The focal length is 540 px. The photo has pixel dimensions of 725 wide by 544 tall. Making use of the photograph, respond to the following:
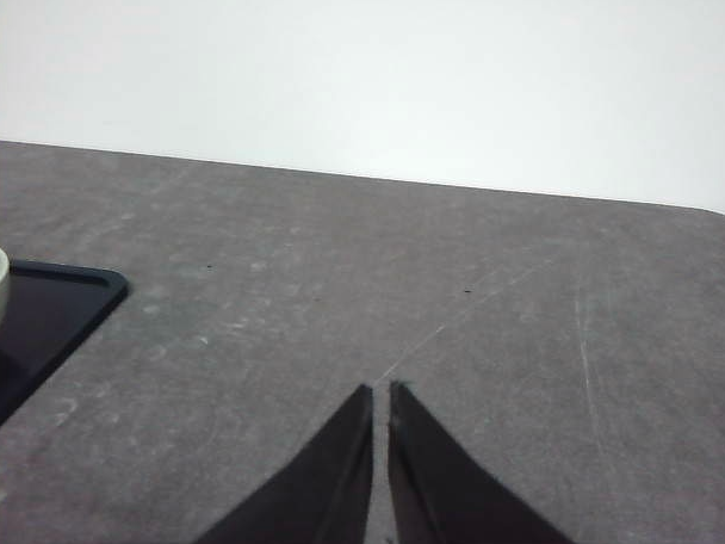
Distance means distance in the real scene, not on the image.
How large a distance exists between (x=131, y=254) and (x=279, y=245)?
129mm

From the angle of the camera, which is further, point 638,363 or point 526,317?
point 526,317

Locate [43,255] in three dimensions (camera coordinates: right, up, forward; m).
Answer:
(-0.270, 0.014, 0.469)

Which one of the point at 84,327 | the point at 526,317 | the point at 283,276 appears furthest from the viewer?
the point at 283,276

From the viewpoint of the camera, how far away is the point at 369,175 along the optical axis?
72.3 centimetres

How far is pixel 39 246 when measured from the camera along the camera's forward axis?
19.05 inches

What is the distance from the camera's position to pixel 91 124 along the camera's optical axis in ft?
2.362

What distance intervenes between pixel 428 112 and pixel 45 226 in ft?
1.453

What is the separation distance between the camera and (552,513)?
27.1 centimetres

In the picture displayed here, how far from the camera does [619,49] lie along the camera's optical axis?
0.631m

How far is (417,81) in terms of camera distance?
2.181ft

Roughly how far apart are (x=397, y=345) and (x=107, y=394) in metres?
0.188

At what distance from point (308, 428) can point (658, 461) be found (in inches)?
7.96

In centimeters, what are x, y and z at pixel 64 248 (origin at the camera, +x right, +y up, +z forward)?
(-26.0, 2.0, 48.3)

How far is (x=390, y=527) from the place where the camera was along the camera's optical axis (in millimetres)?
258

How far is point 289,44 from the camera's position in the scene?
2.158 feet

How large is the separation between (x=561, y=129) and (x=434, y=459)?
0.669 metres

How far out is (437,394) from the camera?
0.346 metres

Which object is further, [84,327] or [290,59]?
[290,59]

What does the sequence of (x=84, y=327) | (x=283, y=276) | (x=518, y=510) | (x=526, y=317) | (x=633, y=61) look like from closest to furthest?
(x=518, y=510) < (x=84, y=327) < (x=526, y=317) < (x=283, y=276) < (x=633, y=61)

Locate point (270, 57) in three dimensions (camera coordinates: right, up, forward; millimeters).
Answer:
(-113, 262, 666)

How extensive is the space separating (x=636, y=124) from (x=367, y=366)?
51.7cm

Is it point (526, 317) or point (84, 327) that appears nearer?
point (84, 327)
